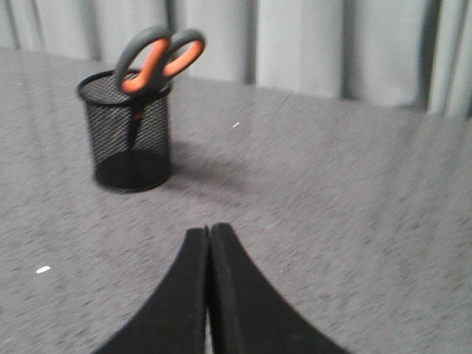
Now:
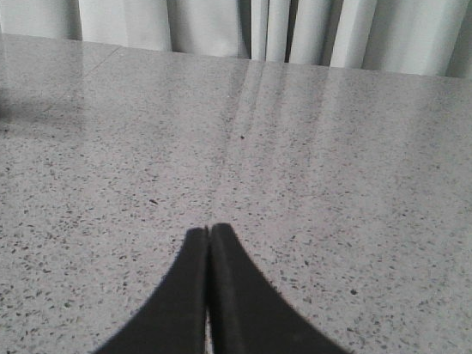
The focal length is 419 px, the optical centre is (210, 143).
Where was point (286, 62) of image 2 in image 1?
[469, 116]
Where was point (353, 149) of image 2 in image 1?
out of view
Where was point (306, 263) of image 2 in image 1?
out of view
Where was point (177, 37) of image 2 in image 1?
[349, 83]
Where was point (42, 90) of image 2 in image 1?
[226, 147]
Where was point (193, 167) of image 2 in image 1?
[367, 259]
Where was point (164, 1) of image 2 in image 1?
[339, 50]
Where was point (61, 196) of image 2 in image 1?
hidden
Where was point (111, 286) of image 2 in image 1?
out of view
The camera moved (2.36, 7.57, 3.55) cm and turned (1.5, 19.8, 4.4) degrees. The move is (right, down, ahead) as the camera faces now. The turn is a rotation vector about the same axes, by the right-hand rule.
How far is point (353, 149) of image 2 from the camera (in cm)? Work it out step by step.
Same point in image 1: out of view, so can't triangulate
Estimated depth ≈ 36.2 cm
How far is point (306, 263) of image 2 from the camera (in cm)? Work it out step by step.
Same point in image 1: out of view, so can't triangulate
Estimated depth ≈ 23.2 cm
